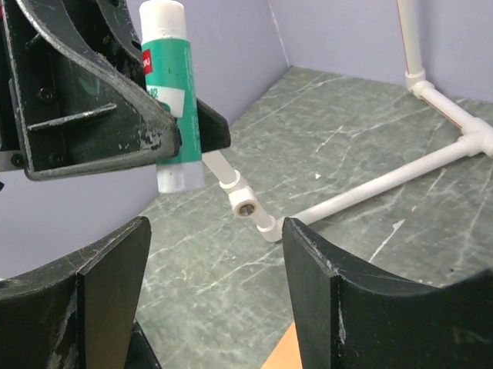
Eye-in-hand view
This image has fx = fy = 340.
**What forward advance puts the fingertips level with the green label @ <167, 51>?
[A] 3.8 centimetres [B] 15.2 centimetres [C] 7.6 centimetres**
[A]

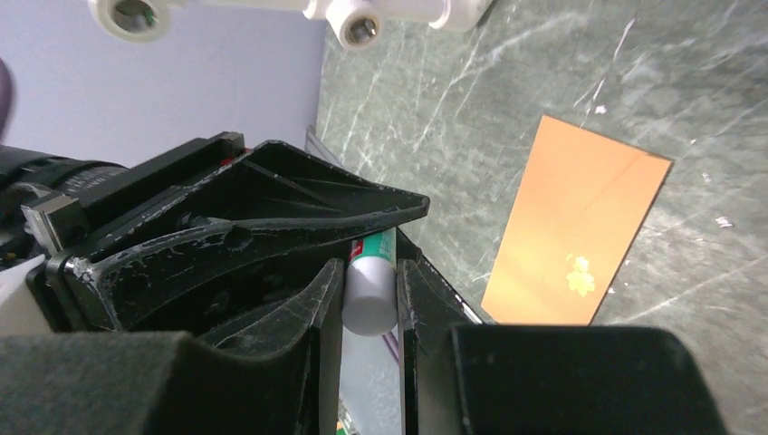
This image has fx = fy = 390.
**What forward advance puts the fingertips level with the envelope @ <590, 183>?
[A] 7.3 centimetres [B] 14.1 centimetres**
[B]

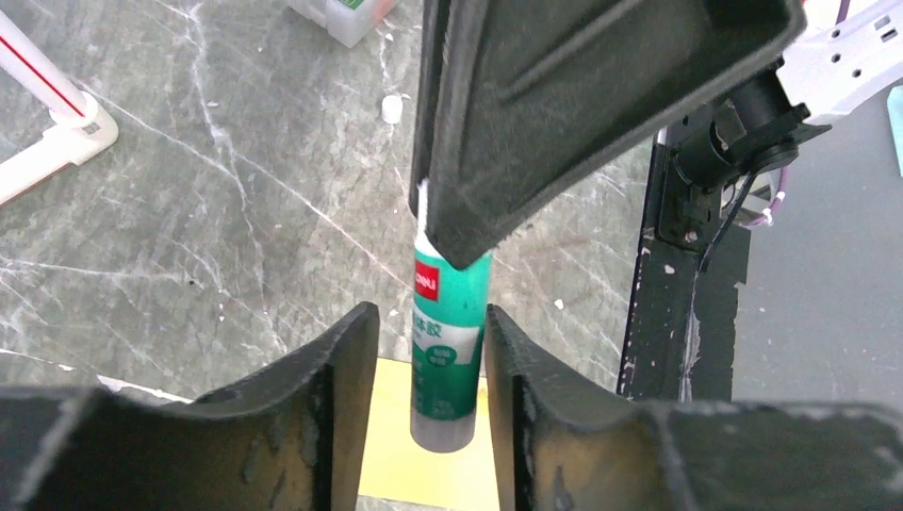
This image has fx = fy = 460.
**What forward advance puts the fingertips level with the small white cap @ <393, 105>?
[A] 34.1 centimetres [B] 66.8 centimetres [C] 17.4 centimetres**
[A]

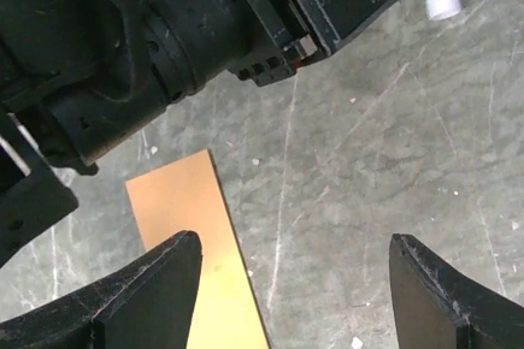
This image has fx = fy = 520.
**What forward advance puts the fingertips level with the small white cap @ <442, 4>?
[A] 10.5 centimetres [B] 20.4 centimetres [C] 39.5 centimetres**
[B]

